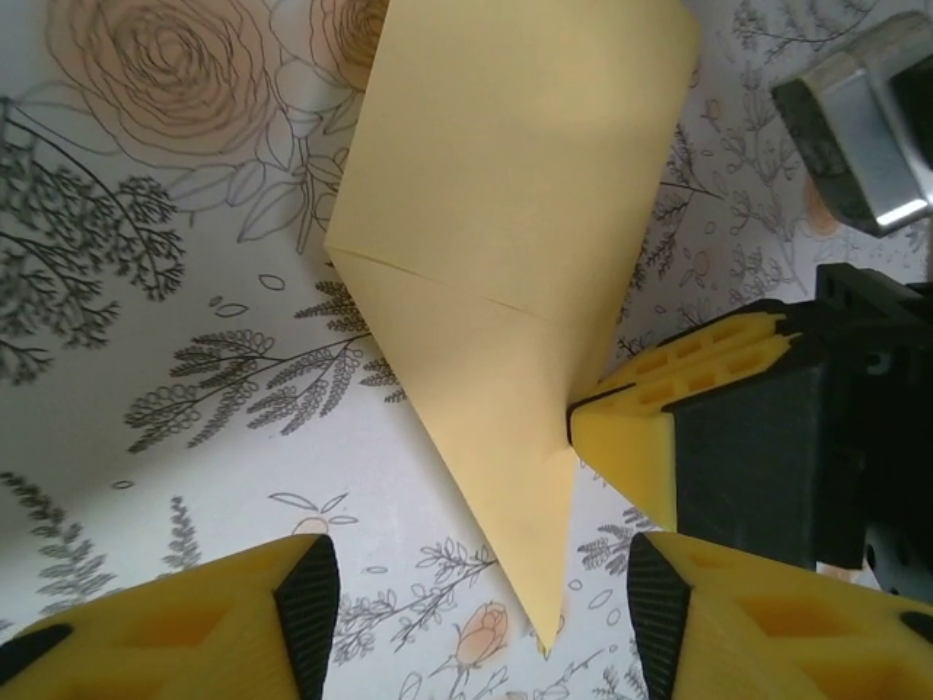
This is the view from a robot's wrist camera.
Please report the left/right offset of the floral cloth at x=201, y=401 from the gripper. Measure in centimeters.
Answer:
5.7 cm to the left
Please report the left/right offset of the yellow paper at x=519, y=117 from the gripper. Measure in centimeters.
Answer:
1.0 cm to the right
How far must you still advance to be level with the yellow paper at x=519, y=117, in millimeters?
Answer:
about 89 mm
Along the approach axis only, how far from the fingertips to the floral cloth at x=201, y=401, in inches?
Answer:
about 1.2 in
